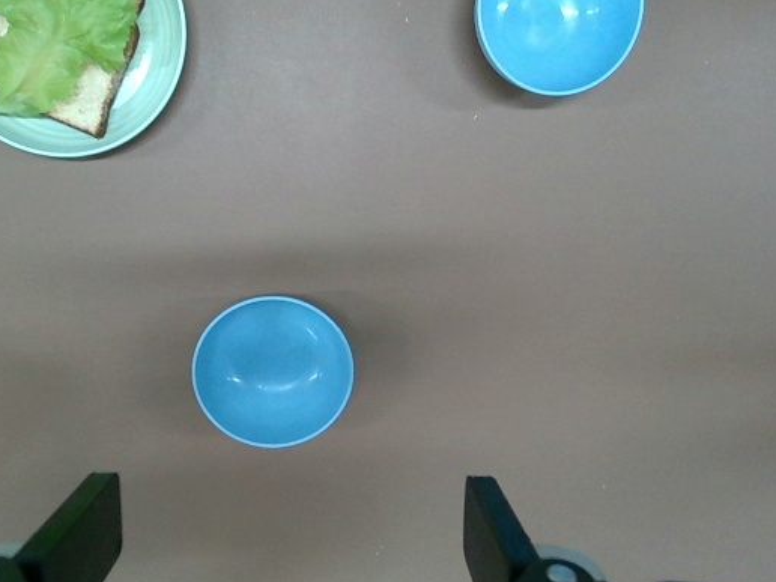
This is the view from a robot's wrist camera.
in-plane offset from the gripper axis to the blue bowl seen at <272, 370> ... left: 0.05 metres and down: 0.06 metres
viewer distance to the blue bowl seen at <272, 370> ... 0.54 metres
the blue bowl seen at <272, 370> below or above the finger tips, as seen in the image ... above
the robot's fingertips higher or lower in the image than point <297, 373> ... lower
